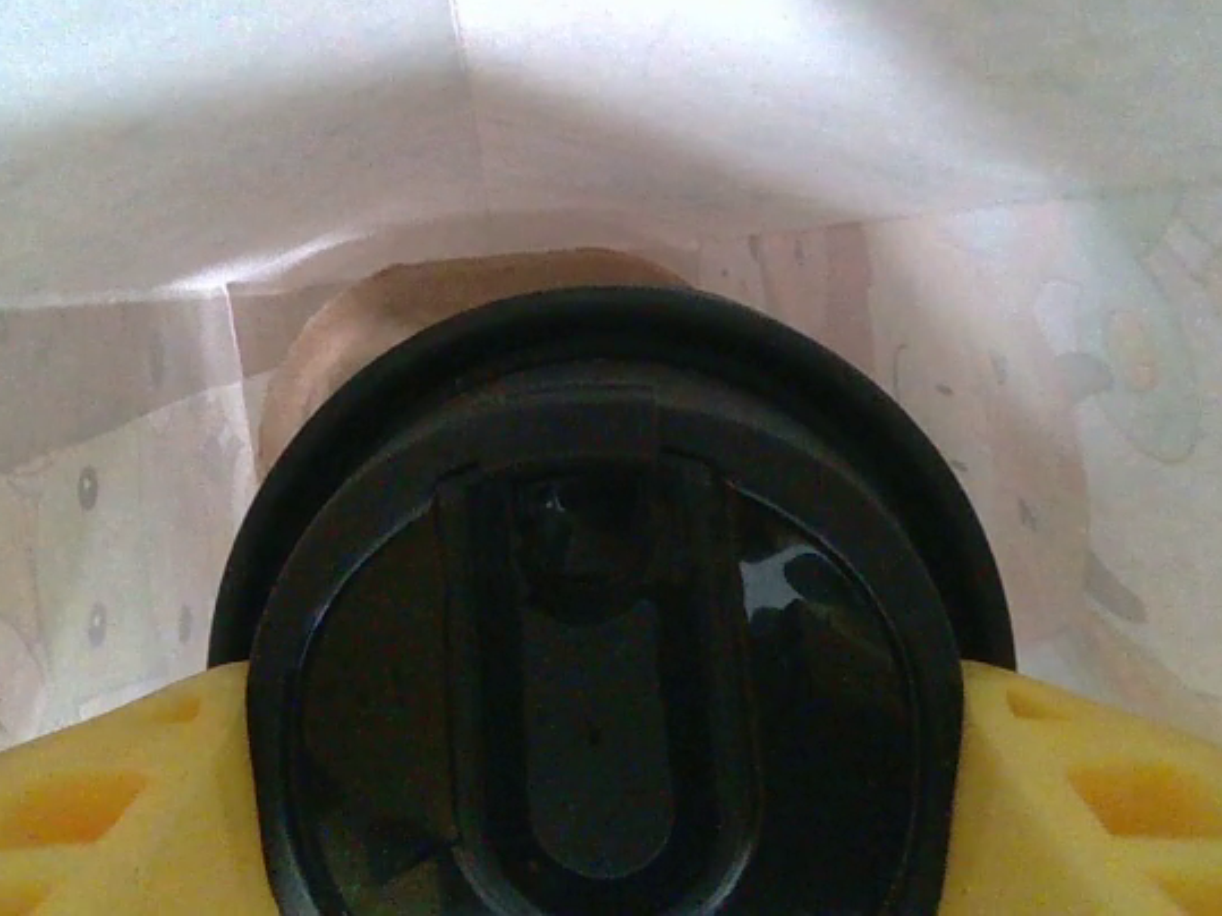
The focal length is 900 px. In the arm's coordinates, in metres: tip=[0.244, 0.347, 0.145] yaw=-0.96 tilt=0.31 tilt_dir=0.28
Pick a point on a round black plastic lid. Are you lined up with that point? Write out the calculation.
Round black plastic lid: at (608, 622)
Spot straight below the gripper: (602, 718)
Error right in the picture ≈ 0.000 m
Error up in the picture ≈ 0.015 m
Picture right, in the arm's axes = (cos(yaw), sin(yaw)) = (cos(-0.96), sin(-0.96)) = (0.574, -0.819)
Picture up, in the arm's axes = (-sin(yaw), cos(yaw)) = (0.819, 0.574)
Move = error right * picture right + error up * picture up = 0.000 * (0.574, -0.819) + 0.015 * (0.819, 0.574) = (0.012, 0.009) m
New position = tip + move = (0.244, 0.347) + (0.012, 0.009) = (0.256, 0.356) m
Distance to move = sqrt(0.012^2 + 0.009^2) = 0.015 m
Lined up (within 0.02 m)? 0.015 < 0.02, so yes
